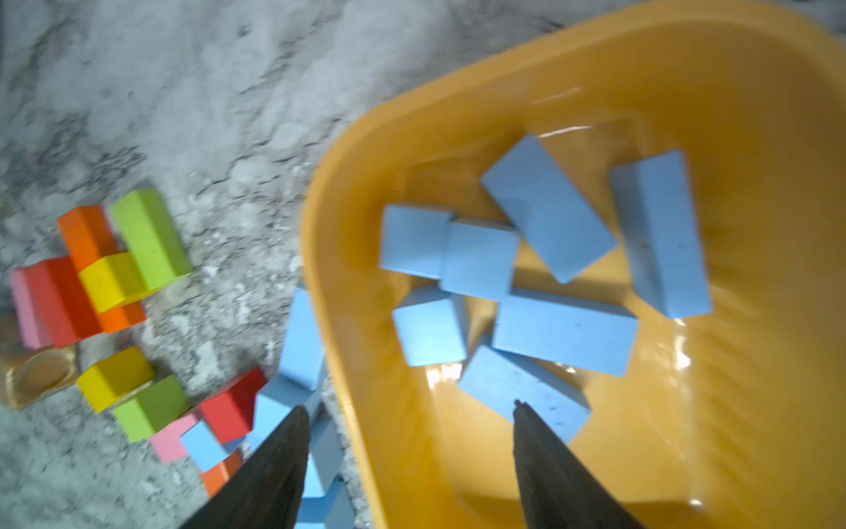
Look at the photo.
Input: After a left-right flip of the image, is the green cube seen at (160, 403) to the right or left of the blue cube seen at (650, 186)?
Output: right
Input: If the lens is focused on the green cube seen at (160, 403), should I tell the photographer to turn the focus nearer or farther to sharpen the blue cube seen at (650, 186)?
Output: nearer
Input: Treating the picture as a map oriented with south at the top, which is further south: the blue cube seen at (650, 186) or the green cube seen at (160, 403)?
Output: the blue cube
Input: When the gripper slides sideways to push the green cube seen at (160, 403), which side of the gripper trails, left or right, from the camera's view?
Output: right
